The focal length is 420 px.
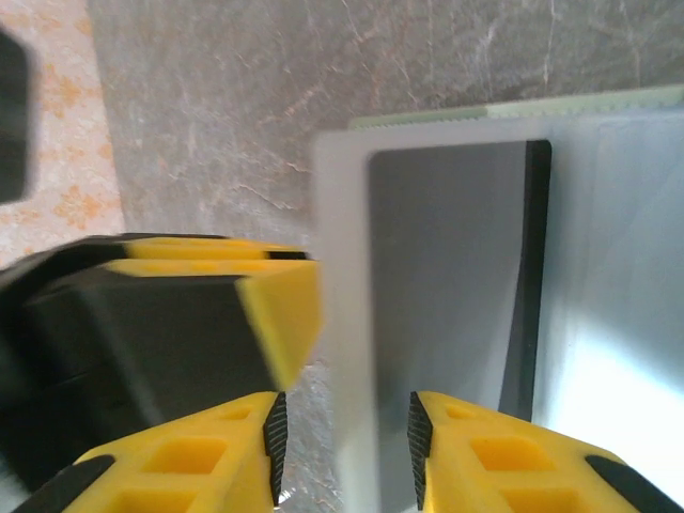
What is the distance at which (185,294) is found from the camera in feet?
0.327

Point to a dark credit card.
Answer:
(449, 289)

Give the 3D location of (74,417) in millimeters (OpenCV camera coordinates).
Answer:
(-64, 39, 97)

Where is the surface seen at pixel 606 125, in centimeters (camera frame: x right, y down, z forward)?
(6.0, -2.9, 9.6)

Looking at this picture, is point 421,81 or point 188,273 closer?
point 188,273

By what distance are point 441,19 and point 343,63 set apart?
0.046 m

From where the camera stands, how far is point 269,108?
20.2 cm

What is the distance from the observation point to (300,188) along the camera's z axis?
19.7cm

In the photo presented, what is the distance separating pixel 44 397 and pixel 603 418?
0.442ft

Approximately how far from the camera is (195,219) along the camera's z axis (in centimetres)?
31.5

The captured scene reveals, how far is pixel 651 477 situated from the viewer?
0.098 m

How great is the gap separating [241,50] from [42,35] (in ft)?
1.224

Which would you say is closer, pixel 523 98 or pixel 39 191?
pixel 523 98

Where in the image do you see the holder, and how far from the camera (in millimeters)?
(599,257), 101 millimeters

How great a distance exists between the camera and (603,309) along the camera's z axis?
102mm

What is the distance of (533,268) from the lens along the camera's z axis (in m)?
0.110

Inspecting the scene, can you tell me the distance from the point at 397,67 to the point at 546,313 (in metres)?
0.090

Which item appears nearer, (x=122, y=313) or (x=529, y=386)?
(x=122, y=313)

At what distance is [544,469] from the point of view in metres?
0.062
